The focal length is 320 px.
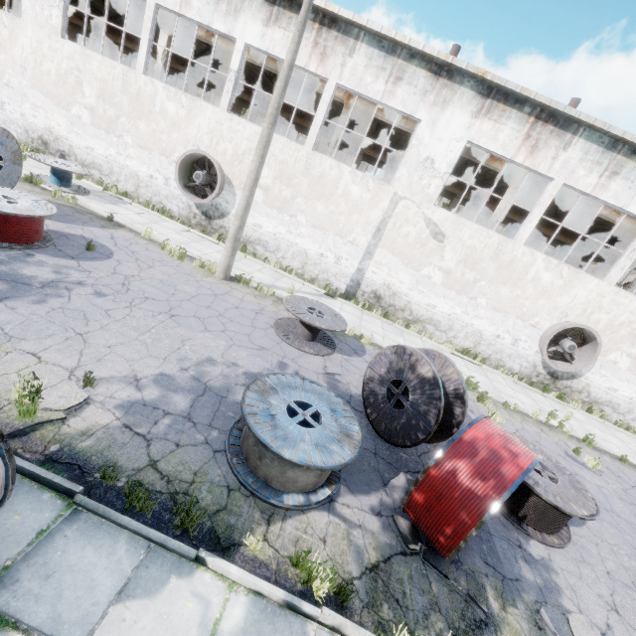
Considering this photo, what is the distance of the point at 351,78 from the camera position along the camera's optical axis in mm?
12648

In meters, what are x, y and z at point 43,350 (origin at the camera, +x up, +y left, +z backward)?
(-0.54, 4.60, -5.32)

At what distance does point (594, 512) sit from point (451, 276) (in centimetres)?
995

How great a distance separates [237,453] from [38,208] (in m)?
8.33

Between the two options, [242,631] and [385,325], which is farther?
[385,325]

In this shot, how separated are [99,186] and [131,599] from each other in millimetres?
17226

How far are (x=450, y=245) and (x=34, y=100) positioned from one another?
67.7 feet

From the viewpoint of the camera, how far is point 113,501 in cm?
376

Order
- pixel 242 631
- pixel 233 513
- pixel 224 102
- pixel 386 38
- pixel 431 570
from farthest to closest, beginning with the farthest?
pixel 224 102, pixel 386 38, pixel 431 570, pixel 233 513, pixel 242 631

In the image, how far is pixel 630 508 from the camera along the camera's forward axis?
28.1 feet

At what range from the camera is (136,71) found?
45.8ft

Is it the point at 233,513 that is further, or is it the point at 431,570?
the point at 431,570

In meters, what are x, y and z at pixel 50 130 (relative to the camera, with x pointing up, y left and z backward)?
(9.10, 13.01, -15.45)

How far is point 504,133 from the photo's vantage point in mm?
12328

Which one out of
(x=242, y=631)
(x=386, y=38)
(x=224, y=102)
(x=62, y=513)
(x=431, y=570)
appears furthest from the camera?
(x=224, y=102)

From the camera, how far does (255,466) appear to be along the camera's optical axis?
473cm

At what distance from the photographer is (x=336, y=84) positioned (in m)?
12.9

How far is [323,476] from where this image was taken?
489 cm

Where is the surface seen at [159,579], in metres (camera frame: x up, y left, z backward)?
(-2.71, 1.64, -3.29)

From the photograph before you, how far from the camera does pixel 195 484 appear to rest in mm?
4336

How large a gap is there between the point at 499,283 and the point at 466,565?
12.0m

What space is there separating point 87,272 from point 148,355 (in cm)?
363

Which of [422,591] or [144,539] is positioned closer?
[144,539]
